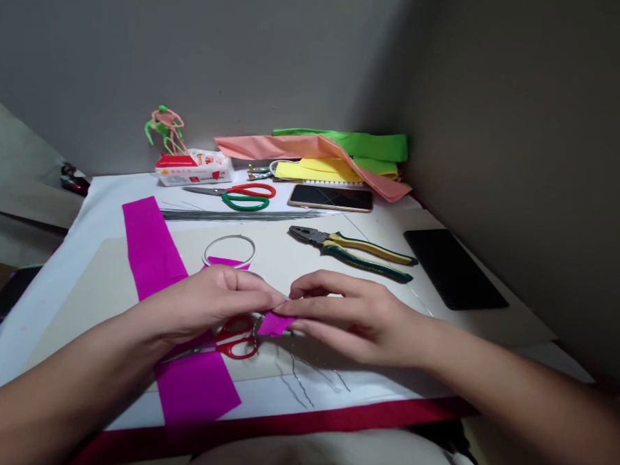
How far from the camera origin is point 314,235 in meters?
0.35

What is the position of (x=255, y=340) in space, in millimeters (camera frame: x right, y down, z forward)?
(-65, 169, 248)

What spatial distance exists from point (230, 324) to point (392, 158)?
0.51m

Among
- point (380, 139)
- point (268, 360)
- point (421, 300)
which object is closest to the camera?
point (268, 360)

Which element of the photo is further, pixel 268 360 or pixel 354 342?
pixel 268 360

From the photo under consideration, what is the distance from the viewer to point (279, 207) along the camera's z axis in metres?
0.44

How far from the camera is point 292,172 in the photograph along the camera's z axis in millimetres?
505

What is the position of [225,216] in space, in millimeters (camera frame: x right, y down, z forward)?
(-168, -43, 414)

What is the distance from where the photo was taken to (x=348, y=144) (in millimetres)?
545

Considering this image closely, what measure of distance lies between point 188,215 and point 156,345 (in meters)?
0.34

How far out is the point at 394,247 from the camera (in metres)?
0.36

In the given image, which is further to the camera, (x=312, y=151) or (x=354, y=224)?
(x=312, y=151)

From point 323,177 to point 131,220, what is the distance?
0.42m

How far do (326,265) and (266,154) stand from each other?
401 millimetres

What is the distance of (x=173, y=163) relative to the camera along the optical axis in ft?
1.48

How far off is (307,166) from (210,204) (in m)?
0.26

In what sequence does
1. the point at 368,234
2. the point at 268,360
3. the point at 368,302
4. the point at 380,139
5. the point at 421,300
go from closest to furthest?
the point at 368,302, the point at 268,360, the point at 421,300, the point at 368,234, the point at 380,139

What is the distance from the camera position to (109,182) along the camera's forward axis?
0.50 metres

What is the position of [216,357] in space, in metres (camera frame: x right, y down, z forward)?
(-0.105, 0.187, 0.230)

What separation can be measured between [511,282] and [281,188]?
1.428 feet

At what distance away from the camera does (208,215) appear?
0.41 meters

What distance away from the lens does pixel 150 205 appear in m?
0.43

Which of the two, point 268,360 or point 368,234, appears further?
point 368,234
